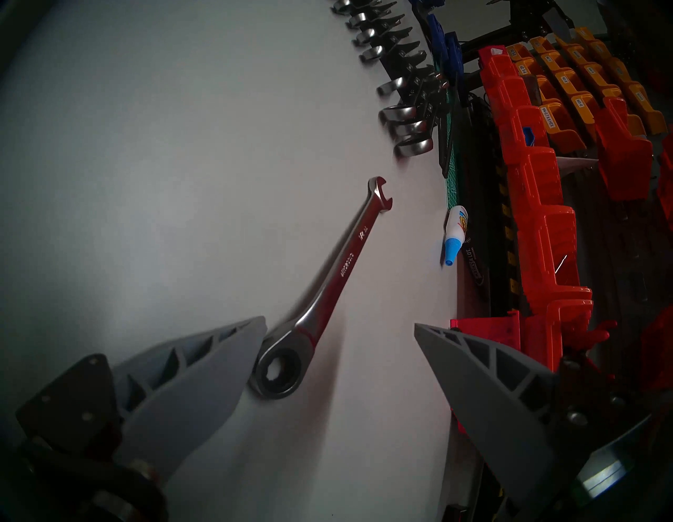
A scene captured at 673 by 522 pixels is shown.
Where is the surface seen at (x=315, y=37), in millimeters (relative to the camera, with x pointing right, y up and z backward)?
(-13, 175, -180)

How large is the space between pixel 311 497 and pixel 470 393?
11.0cm

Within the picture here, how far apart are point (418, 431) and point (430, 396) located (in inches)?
1.50

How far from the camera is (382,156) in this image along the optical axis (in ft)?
0.747

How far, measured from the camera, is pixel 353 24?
21.9cm

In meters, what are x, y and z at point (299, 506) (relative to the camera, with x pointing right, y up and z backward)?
(-0.017, -0.127, -0.110)

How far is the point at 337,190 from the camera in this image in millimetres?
170

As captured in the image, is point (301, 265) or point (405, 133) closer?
point (301, 265)

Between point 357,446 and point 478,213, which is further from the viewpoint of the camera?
point 478,213

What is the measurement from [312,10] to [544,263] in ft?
1.103

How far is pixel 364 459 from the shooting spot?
0.152 meters

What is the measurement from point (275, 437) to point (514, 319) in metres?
0.265

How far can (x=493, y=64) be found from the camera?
430mm

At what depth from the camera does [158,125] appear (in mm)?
91

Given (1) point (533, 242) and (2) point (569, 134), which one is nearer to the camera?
(1) point (533, 242)

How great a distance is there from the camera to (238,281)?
109 millimetres

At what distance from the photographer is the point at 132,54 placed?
8.2cm

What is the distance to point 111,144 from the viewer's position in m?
0.077

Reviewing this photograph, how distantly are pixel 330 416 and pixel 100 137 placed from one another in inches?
6.54

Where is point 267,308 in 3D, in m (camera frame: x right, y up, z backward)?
(-0.030, -0.023, -0.117)

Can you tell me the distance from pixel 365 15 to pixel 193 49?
0.663 feet

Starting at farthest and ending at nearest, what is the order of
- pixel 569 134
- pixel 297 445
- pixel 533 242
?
pixel 569 134 > pixel 533 242 > pixel 297 445

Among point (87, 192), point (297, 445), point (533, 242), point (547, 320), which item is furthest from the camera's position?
point (533, 242)
